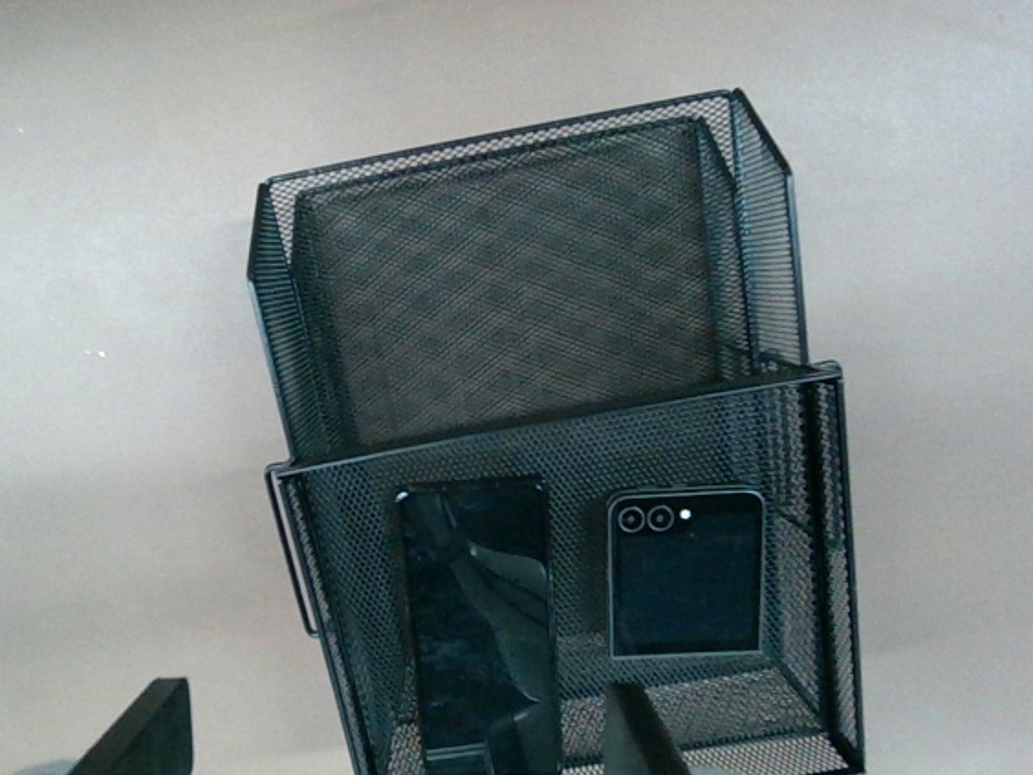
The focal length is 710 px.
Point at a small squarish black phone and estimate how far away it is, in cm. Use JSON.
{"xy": [687, 572], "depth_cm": 32.8}
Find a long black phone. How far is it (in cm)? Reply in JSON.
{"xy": [475, 623], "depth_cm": 33.8}
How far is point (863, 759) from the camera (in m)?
0.334
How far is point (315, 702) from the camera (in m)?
0.508
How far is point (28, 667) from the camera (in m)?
0.508
